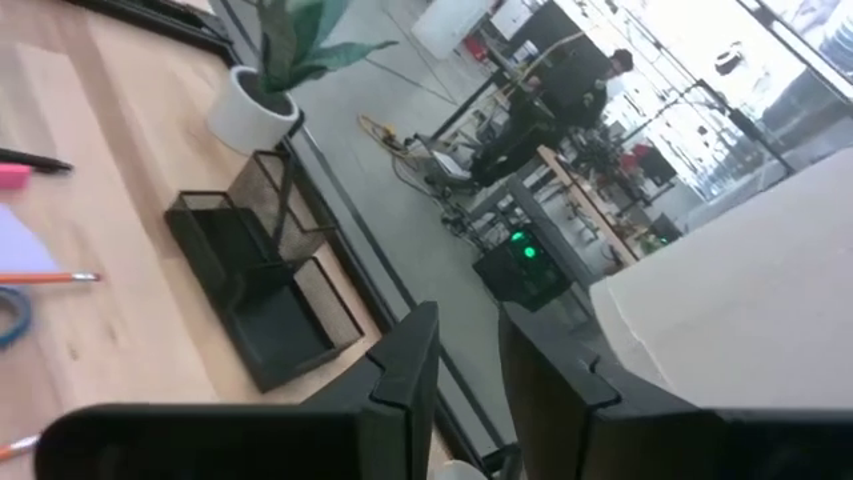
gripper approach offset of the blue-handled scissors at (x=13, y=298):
16.2cm
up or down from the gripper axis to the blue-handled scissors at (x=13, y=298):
down
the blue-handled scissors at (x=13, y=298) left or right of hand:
left
